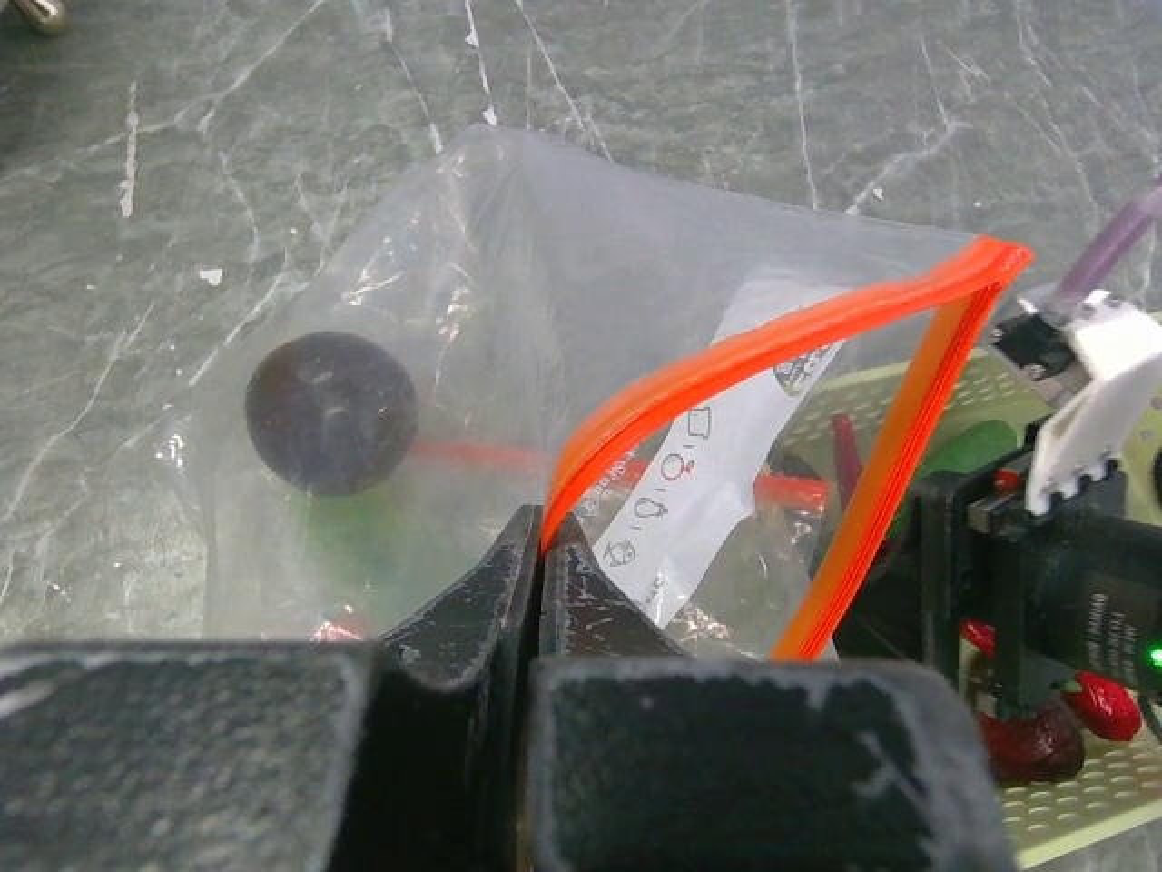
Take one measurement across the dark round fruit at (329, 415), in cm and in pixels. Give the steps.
Actual size: about 8.9 cm
Edges: (246, 415), (416, 415)
Apparent size = 416 - 246 = 170 px
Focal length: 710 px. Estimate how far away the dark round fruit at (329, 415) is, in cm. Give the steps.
Depth = focal length * actual size / apparent size = 710 * 8.9 / 170 = 37.2 cm
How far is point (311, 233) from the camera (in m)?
0.421
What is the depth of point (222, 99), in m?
0.450
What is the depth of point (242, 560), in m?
0.344
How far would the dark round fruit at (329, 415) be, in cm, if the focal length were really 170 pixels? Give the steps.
Depth = focal length * actual size / apparent size = 170 * 8.9 / 170 = 8.9 cm
